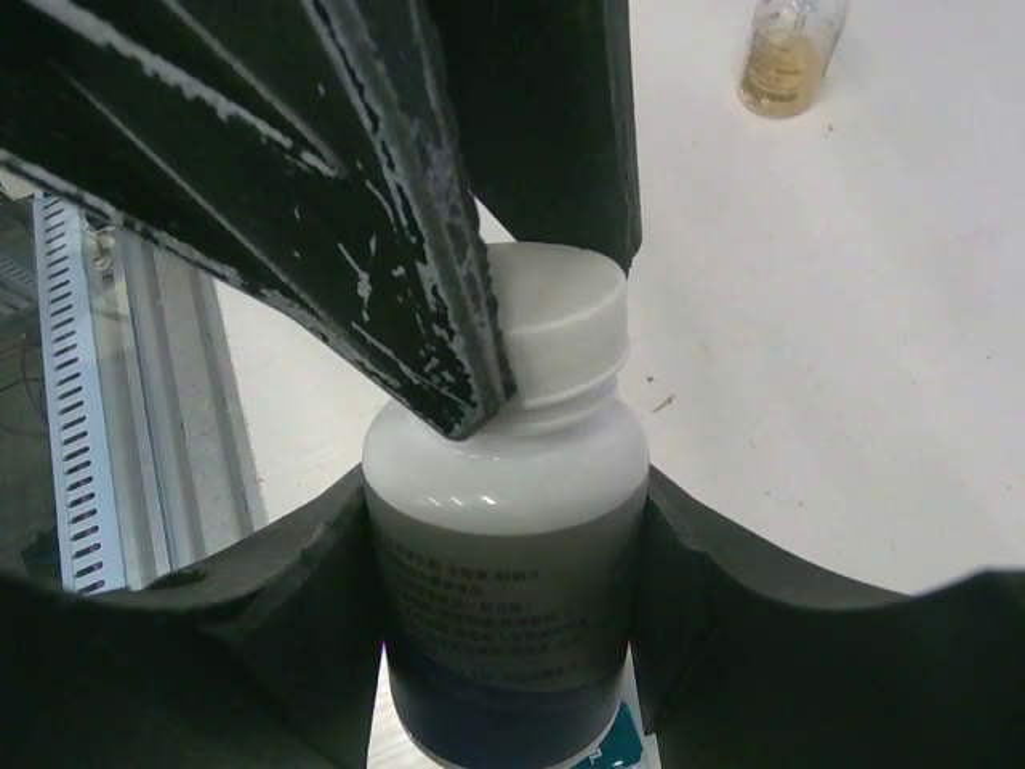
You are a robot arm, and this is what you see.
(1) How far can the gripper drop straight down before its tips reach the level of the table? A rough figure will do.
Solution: roughly 19 cm
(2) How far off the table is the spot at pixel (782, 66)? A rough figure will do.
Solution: roughly 4 cm
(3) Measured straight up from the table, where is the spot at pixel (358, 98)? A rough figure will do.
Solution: roughly 29 cm
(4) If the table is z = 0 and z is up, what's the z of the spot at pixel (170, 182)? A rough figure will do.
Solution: roughly 28 cm
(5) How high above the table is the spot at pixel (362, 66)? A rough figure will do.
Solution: roughly 29 cm
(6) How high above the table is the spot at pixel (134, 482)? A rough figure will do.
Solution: roughly 0 cm
